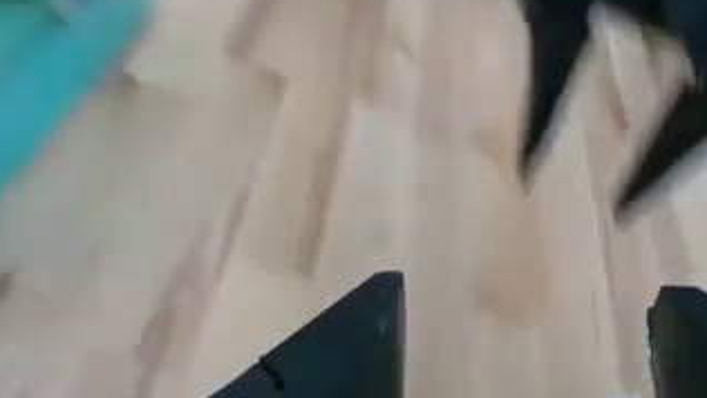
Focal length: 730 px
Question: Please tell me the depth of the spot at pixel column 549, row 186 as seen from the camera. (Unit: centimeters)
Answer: Depth: 42.5 centimeters.

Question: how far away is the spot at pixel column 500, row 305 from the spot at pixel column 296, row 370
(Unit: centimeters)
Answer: Just about 29.8 centimeters.

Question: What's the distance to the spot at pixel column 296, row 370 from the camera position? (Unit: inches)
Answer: Maybe 3.0 inches.

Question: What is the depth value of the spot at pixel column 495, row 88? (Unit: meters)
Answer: Somewhere near 0.470 meters.

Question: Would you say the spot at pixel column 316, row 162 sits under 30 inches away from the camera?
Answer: yep

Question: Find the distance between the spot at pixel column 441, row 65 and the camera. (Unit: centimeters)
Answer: Approximately 46.9 centimeters.

